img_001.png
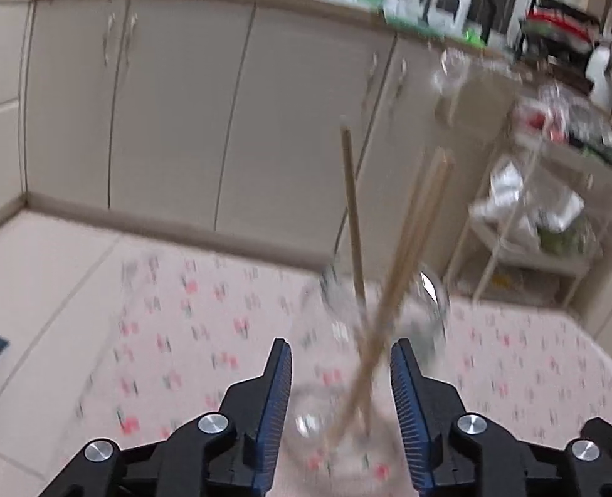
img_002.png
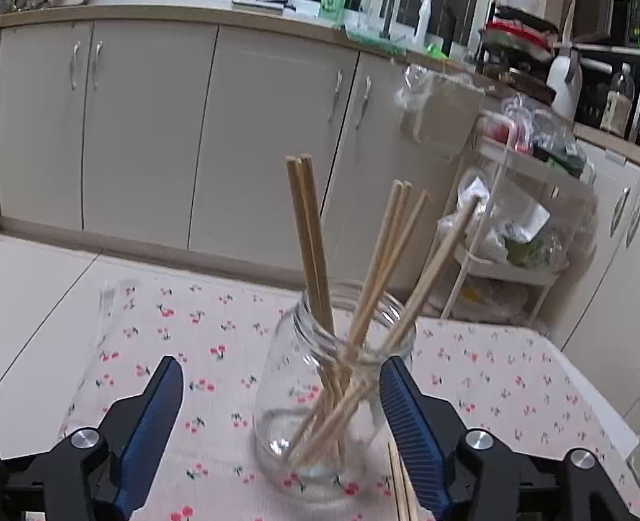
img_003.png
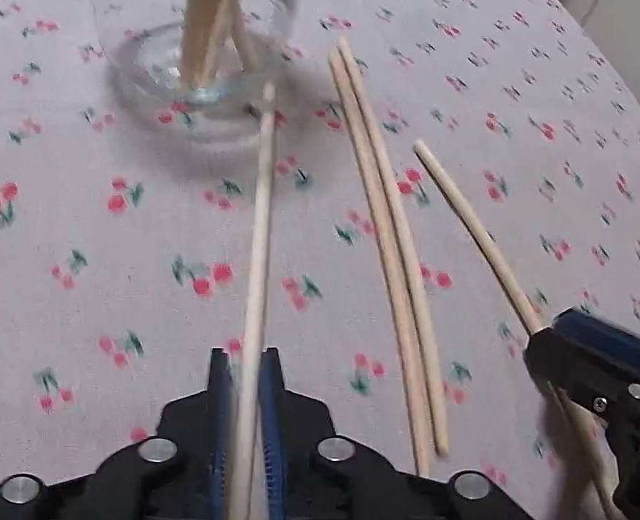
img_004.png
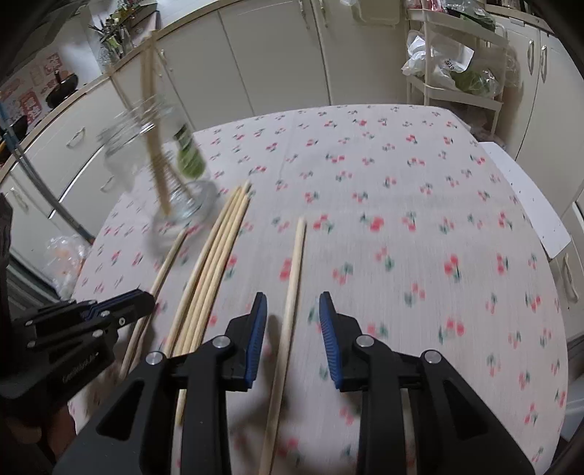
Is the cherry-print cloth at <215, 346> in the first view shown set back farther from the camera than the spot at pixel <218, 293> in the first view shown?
nope
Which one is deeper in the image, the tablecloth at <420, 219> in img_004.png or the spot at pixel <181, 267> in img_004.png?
The spot at pixel <181, 267> in img_004.png is further away.
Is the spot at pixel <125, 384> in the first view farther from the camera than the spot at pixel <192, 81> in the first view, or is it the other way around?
Probably the spot at pixel <192, 81> in the first view.
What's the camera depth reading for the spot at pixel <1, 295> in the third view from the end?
The camera is 79.6 cm from the spot at pixel <1, 295> in the third view from the end.
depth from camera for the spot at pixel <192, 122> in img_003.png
16.7 cm.
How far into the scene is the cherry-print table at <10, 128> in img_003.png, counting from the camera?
Its depth is about 14.3 cm.
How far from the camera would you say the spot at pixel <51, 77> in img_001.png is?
The camera is 92.9 cm from the spot at pixel <51, 77> in img_001.png.
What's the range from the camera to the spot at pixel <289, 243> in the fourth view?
Maybe 16.3 cm.
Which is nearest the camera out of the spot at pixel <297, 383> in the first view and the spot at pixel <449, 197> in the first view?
The spot at pixel <297, 383> in the first view is closest.
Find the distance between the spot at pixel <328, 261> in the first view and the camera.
I'd say 121.0 cm.
